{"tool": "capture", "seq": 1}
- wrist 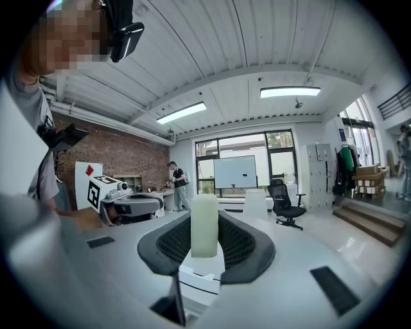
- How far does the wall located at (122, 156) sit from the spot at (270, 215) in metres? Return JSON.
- {"answer_m": 4.33}
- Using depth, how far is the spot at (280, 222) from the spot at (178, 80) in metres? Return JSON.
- {"answer_m": 3.54}
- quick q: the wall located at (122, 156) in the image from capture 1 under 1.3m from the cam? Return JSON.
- {"answer": false}
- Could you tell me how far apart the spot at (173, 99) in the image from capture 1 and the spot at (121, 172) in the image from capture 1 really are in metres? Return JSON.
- {"answer_m": 2.23}
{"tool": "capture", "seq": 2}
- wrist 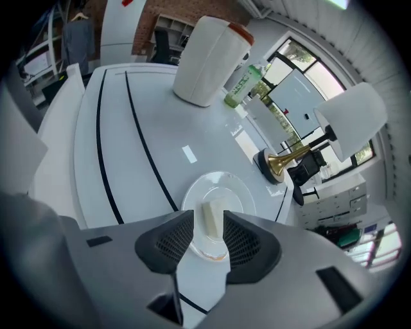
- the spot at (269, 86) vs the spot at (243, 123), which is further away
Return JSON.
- {"answer": "spot at (269, 86)"}
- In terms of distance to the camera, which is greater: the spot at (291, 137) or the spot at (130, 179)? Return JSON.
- {"answer": "spot at (291, 137)"}
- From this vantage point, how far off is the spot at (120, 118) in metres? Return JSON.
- {"answer_m": 0.13}
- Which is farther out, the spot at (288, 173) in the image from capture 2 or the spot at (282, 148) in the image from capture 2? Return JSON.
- {"answer": "spot at (282, 148) in the image from capture 2"}
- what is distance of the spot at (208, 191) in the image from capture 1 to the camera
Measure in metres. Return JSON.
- {"answer_m": 3.55}
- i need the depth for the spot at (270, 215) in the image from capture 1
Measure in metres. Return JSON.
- {"answer_m": 2.20}
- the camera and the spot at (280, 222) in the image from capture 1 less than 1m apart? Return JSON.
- {"answer": false}
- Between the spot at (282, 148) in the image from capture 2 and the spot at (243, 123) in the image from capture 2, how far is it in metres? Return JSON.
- {"answer_m": 2.24}
